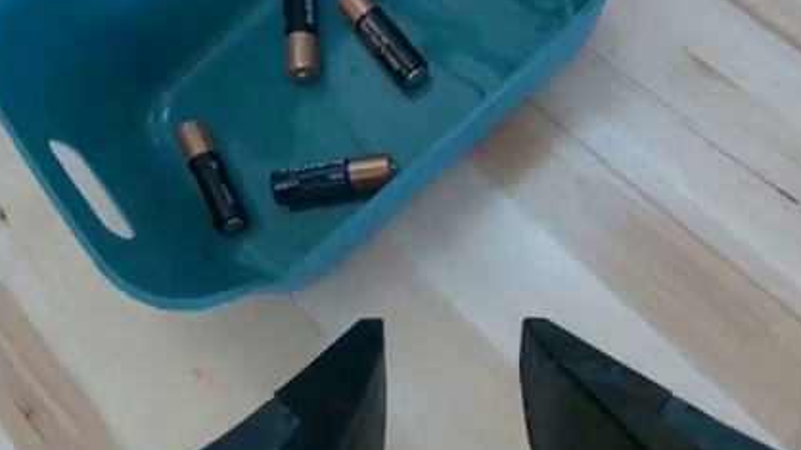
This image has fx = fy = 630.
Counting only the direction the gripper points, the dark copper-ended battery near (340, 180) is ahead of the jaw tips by fourteen centimetres.
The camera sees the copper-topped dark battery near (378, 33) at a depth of twenty-five centimetres.
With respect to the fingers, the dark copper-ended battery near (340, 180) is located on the left.
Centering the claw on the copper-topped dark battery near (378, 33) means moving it one centimetre to the left and five centimetres up.
